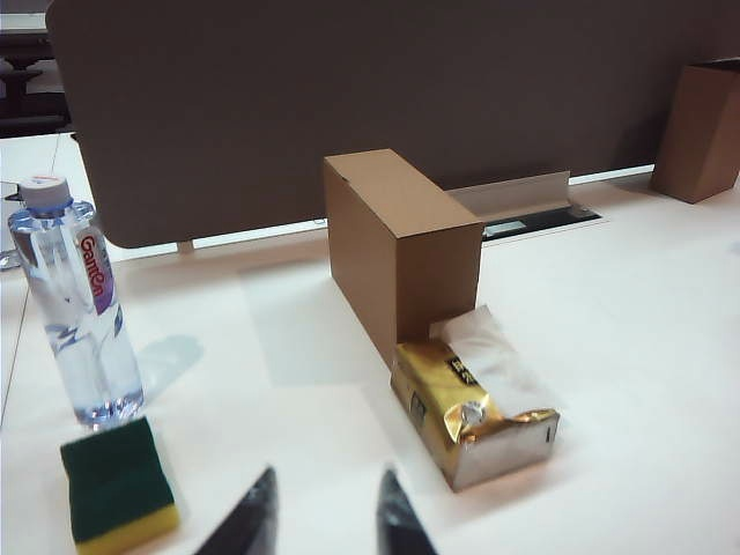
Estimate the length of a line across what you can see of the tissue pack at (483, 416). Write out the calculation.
Physical span ~ 13.0 cm
Opposite edges: (440, 341), (514, 468)
Apparent span = sqrt((514 - 440)**2 + (468 - 341)**2) = 147 px
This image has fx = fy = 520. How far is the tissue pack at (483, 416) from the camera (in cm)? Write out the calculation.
Distance from the camera = focal length * physical span / apparent span = 520 * 13.0 / 147 = 46.0 cm
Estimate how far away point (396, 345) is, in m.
0.534
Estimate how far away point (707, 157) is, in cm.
95.2
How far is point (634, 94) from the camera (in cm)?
98.7
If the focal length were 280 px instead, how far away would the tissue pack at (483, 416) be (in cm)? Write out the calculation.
Distance from the camera = focal length * physical span / apparent span = 280 * 13.0 / 147 = 24.8 cm
